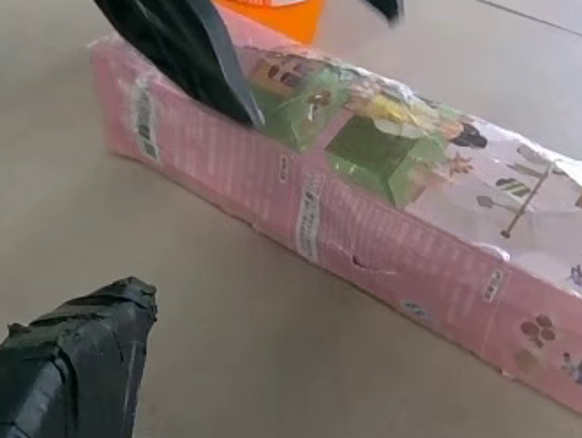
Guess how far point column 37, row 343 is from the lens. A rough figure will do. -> Estimated at 3 in.
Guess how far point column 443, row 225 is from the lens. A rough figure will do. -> Estimated at 9 in.
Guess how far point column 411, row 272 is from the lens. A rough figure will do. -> Estimated at 9 in.
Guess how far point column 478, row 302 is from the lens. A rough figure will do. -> Estimated at 9 in.
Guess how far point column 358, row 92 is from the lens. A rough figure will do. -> Estimated at 10 in.
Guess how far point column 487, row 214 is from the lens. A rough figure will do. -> Estimated at 9 in.
